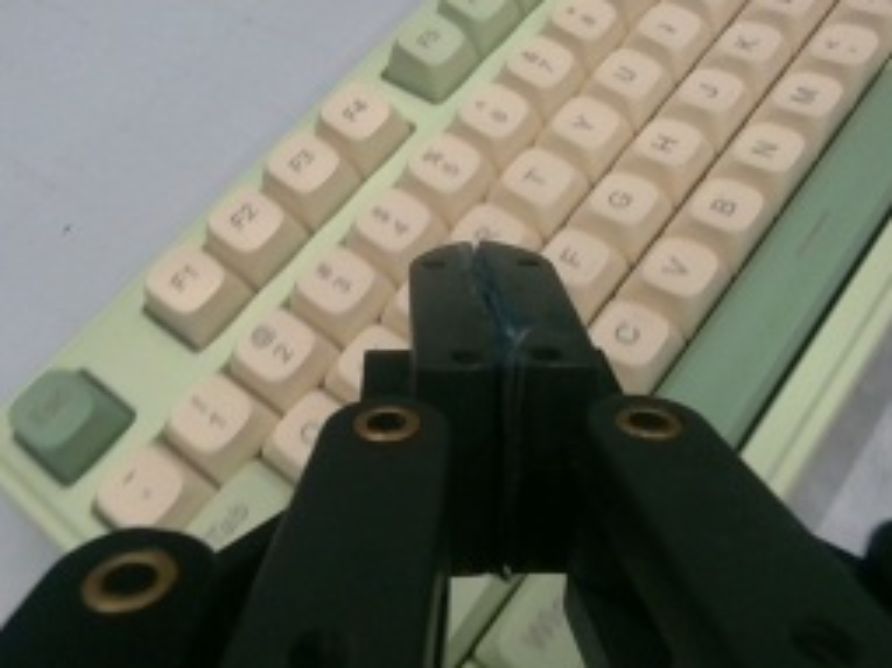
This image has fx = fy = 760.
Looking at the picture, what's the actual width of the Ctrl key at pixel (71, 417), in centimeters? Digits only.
1.9
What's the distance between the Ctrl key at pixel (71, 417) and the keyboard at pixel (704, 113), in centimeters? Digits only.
15.2
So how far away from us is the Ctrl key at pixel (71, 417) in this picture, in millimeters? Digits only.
151
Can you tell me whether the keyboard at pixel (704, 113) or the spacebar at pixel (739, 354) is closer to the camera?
spacebar
